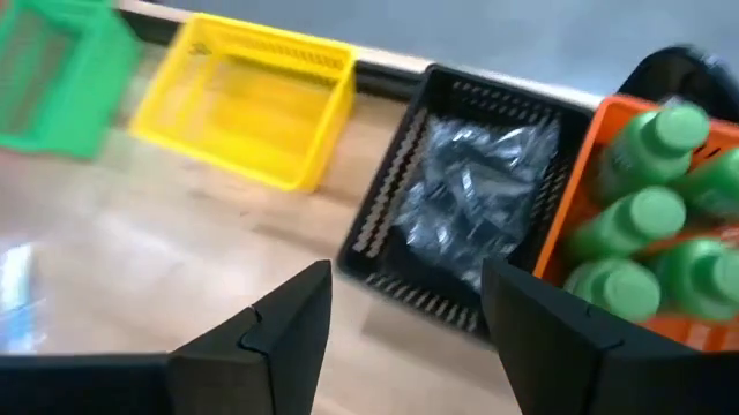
How far is the point at <37, 279> from the point at <17, 107> in mm? Roughly is fine. Digits only. 173
How far is the point at <557, 164> from the point at <532, 206> in mm? Roughly is fine. Digits only. 30
How far is the point at <58, 51> from the point at <94, 304> in mm? Roughly is fine. Digits only. 271
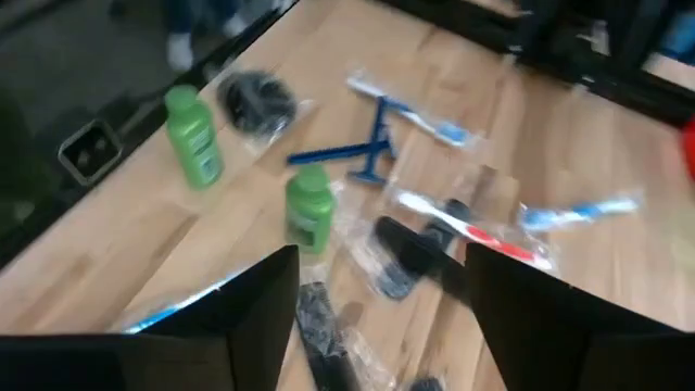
How far is the point at <117, 274> from the point at <185, 247> in mm? Roughly is fine. Digits only. 52
How far is the point at <387, 265> from the point at <193, 268> in mm? Roughly is fine. Digits only. 162
How far is the point at <419, 371> from the point at <318, 342> in mm? Roughly is fine. Digits only. 82
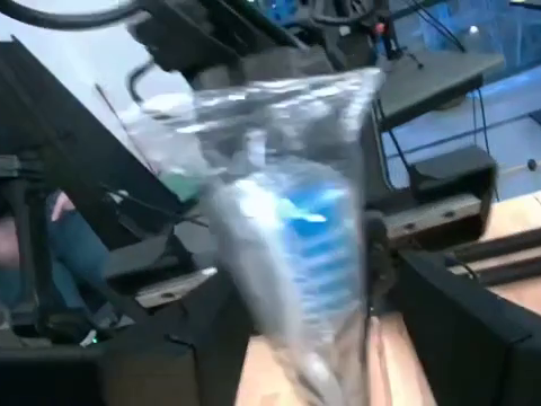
How far is the point at <522, 53> from the point at <424, 195> in mm? Roughly is fine. Digits only. 3658
How far is the point at <495, 21> from the point at <506, 141> in mm? Roughly is fine. Digits only. 1300
How far is the point at <61, 321> from the point at <470, 263> in mm? Roughly is fine. Digits only. 682
